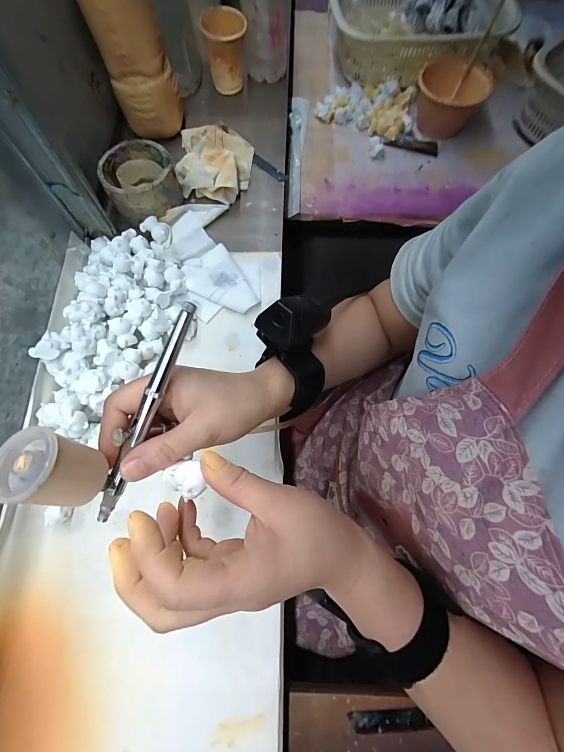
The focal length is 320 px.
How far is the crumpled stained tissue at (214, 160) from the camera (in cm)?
43.7
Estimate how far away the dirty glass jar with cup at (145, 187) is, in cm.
40.1
